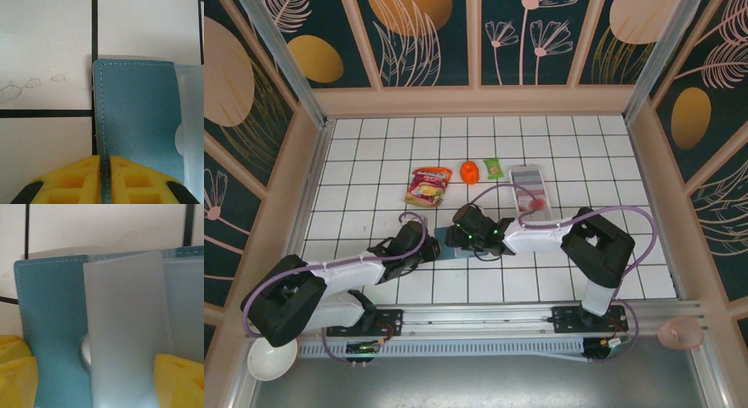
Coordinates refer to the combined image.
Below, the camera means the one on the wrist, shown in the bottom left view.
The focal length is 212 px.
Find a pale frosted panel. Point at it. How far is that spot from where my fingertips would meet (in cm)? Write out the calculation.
Where the fingertips would meet: at (94, 367), depth ≈ 9.3 cm
Pale frosted panel: at (127, 330), depth ≈ 9.4 cm
Ahead = object depth - fingertip depth = 9.4 - 9.3 = 0.1 cm
Right of the fingertips ≈ 1.5 cm
Down from the fingertips ≈ -1.6 cm
Distance = √(ahead² + right² + down²) = √(0.1² + 1.5² + (-1.6)²) = 2.2 cm
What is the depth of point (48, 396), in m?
0.14
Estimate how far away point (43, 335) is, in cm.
13.1
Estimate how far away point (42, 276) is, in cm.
12.5
